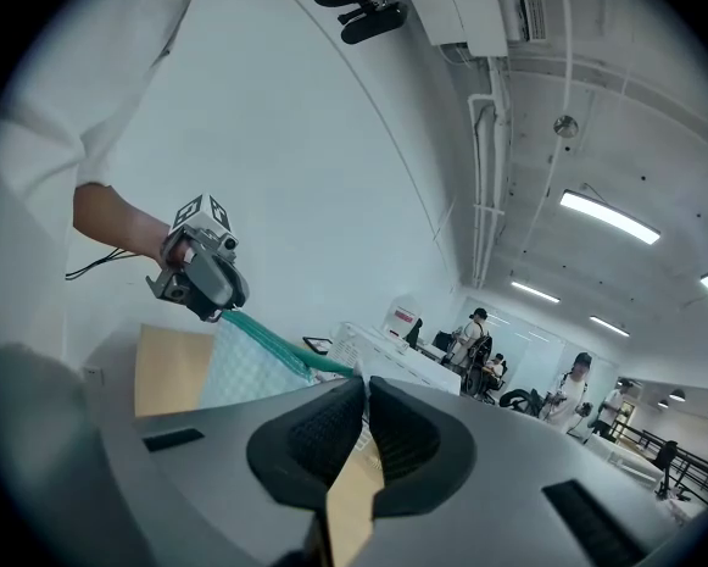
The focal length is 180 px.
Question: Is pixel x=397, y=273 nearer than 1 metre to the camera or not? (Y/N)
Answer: N

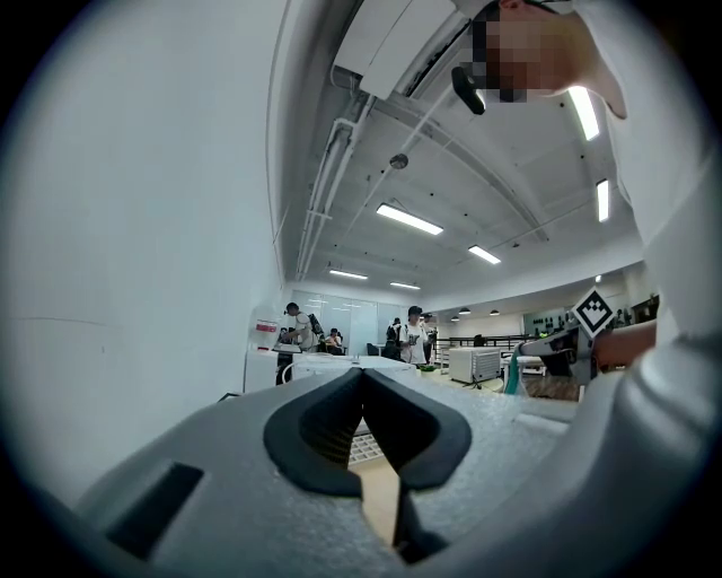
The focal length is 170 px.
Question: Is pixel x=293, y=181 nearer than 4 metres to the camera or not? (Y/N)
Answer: Y

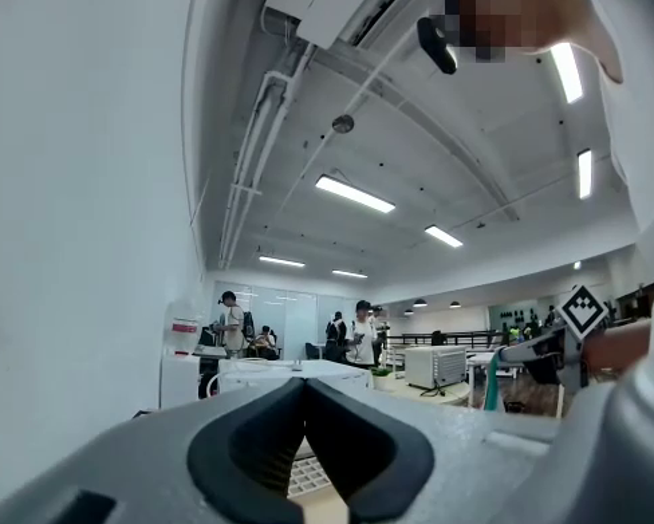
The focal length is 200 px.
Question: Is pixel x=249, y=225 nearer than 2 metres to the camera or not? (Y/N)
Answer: N

